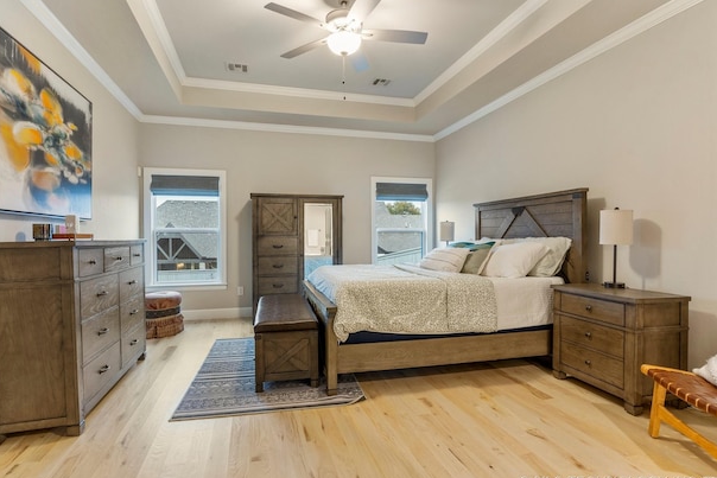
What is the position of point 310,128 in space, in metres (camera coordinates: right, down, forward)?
(-0.71, -1.62, 5.32)

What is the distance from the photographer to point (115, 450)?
1.93 metres

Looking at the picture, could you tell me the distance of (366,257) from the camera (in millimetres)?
5611

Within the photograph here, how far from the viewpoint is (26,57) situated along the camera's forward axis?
2.34m

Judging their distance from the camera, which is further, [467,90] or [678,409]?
[467,90]

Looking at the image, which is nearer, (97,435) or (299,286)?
(97,435)

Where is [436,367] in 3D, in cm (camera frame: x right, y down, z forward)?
(69, 113, 319)

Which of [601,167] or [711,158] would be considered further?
[601,167]

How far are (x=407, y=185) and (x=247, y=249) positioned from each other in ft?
8.76

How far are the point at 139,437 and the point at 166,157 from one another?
3.82 meters

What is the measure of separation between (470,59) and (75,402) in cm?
437

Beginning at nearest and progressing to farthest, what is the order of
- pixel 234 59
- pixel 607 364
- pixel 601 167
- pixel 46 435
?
pixel 46 435 < pixel 607 364 < pixel 601 167 < pixel 234 59

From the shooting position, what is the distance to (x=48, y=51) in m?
2.66

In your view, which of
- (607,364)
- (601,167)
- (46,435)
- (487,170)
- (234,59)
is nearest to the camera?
(46,435)

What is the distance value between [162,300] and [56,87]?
2322 millimetres

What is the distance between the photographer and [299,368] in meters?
2.65

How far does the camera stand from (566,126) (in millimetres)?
3500

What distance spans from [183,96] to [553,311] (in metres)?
4.58

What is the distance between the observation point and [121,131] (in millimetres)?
4147

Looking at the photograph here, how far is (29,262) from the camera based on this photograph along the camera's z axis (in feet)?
6.52

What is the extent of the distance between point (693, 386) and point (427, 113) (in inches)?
154

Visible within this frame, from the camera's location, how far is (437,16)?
10.4 ft

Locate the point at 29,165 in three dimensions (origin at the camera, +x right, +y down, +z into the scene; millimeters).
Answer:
(-2155, -481, 2355)
